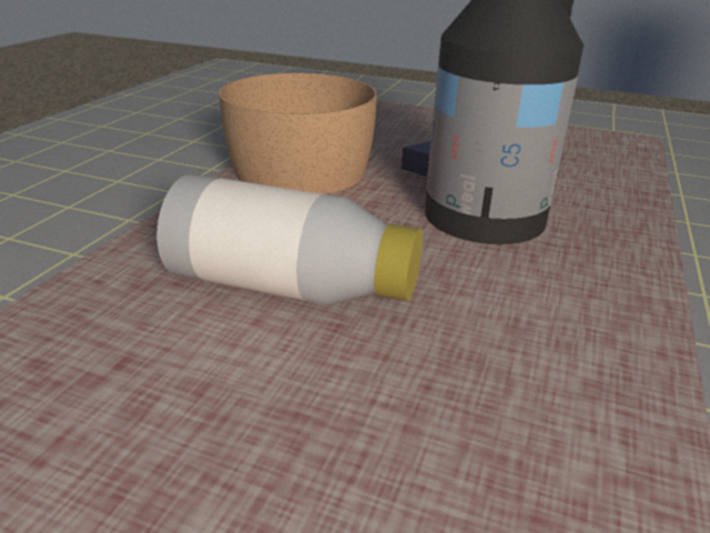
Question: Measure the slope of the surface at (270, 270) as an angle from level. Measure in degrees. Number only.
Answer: 88

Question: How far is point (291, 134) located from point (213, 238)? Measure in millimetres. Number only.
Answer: 111

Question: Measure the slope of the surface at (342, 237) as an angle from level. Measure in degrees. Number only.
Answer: 48

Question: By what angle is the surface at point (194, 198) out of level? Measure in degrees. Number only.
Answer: 29

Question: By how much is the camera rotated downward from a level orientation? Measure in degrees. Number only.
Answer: 31

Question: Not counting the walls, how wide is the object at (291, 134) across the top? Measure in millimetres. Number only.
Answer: 93

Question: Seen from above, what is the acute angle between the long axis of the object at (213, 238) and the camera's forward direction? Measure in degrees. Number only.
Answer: 74

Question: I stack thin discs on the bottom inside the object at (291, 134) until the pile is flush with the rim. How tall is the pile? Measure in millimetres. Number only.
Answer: 48

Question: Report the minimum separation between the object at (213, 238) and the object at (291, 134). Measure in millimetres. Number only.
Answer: 65

